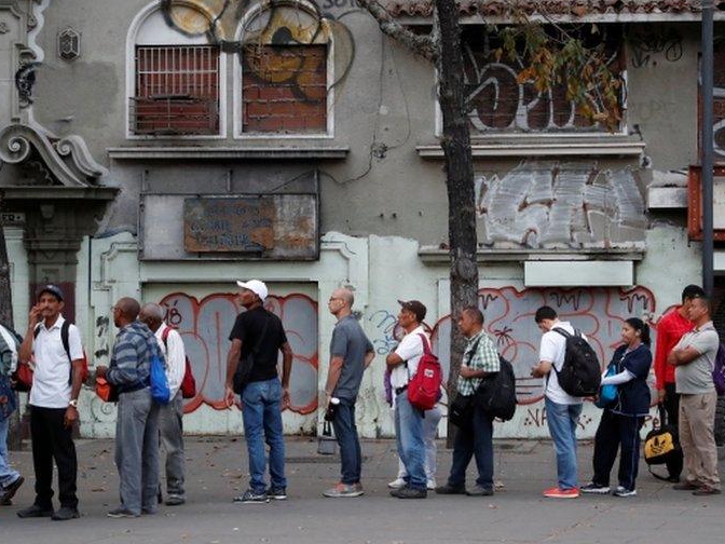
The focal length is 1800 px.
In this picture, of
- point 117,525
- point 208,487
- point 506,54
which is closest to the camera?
point 117,525

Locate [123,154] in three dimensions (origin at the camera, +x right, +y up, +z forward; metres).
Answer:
(-3.03, 1.48, 22.81)

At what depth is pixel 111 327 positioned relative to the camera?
23107 mm

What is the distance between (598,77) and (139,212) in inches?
267

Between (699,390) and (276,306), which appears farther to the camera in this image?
(276,306)

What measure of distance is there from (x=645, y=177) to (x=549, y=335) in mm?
7328

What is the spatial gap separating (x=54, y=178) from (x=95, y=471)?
5.17m

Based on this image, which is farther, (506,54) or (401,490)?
(506,54)

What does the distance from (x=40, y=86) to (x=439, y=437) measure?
6.78 m

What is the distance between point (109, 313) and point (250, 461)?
329 inches

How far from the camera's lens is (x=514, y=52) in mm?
17923

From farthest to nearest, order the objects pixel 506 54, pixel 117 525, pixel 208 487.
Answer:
pixel 506 54
pixel 208 487
pixel 117 525

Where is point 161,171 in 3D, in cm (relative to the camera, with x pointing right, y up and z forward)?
(-257, 129, 2296)

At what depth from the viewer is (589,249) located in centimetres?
2231

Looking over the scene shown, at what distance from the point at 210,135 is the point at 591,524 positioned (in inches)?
421

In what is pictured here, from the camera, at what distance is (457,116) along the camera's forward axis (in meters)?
18.9

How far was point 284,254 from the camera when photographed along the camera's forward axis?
22.7 metres

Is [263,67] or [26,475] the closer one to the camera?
[26,475]

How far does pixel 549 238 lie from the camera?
2243cm

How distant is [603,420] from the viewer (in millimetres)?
15718

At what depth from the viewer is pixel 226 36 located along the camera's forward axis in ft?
75.4

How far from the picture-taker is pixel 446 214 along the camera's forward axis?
22523 millimetres

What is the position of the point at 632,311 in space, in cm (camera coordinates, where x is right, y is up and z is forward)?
(337, -49, 2241)
